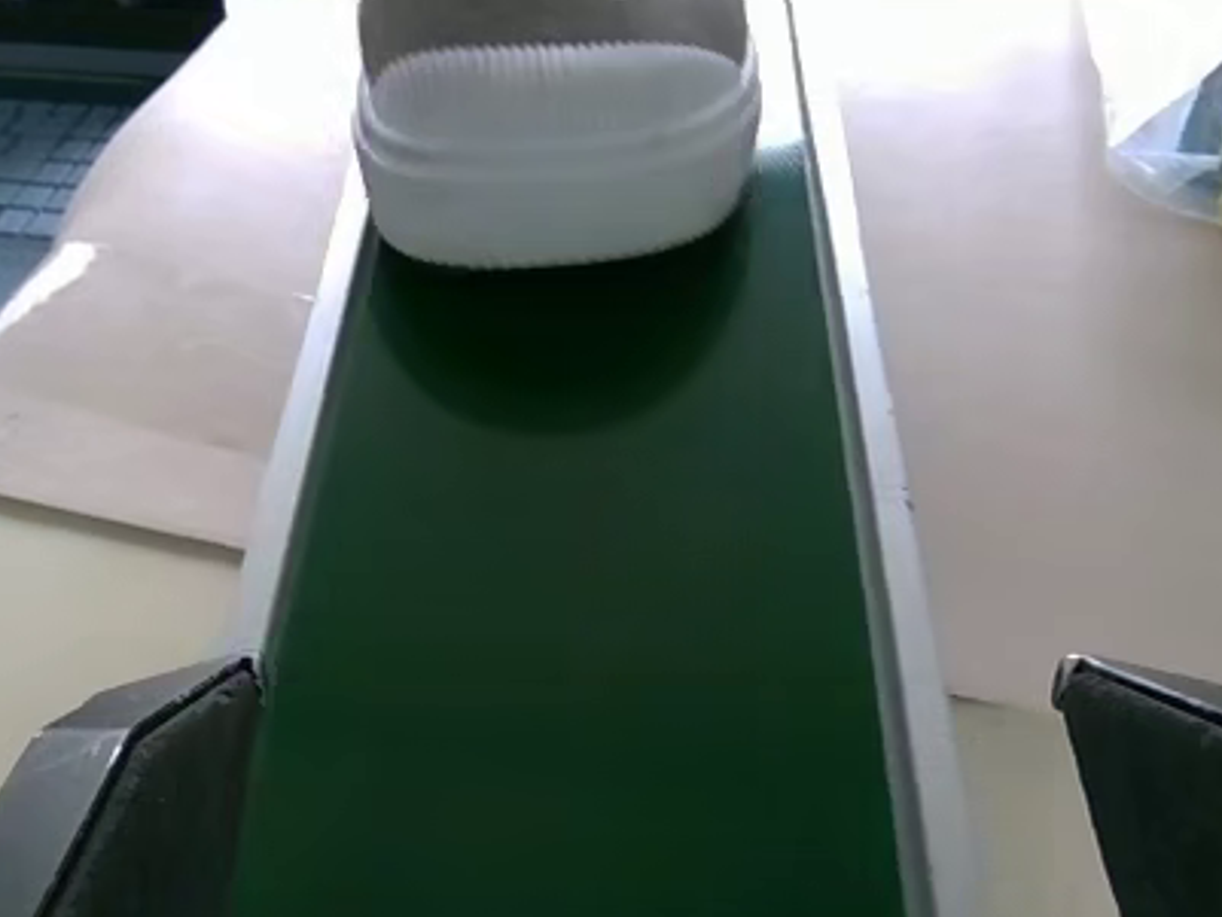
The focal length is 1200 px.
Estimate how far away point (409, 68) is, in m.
0.19
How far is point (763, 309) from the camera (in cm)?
19.4
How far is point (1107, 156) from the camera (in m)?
0.32
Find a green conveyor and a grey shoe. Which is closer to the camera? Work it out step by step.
Green conveyor: pixel (604, 552), depth: about 16.2 cm
Grey shoe: pixel (556, 105), depth: about 18.8 cm
Compare the depths: 16.2 < 18.8
Closer: green conveyor
